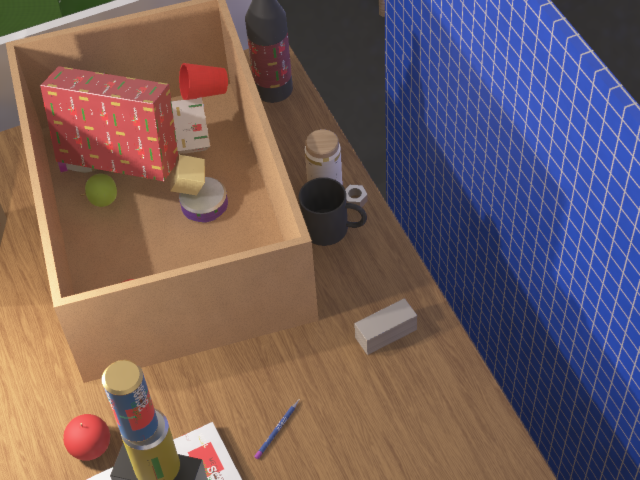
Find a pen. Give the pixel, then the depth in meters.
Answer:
(275, 431), 1.900 meters

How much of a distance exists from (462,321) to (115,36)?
3.518ft

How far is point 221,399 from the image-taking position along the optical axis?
194.8 centimetres

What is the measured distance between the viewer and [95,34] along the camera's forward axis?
2.188 meters

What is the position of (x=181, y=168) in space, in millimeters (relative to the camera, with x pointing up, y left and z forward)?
(125, 242, 2117)

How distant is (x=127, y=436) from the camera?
1637 mm

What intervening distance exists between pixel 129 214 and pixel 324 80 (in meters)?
1.285

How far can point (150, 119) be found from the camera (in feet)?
6.644

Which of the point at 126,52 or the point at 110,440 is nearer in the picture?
the point at 110,440

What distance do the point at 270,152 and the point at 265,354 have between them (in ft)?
1.091

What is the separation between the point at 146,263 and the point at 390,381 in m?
0.486

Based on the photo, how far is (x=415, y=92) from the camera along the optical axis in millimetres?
2537

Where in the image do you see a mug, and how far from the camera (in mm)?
[323, 201], 2154 mm

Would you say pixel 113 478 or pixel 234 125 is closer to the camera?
pixel 113 478

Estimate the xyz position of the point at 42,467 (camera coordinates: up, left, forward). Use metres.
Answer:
(-0.355, 0.433, 1.890)

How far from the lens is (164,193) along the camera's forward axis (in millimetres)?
2214

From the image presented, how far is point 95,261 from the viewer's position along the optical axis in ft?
6.977

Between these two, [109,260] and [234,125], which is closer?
[109,260]

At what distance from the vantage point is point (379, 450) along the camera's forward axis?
1.879m
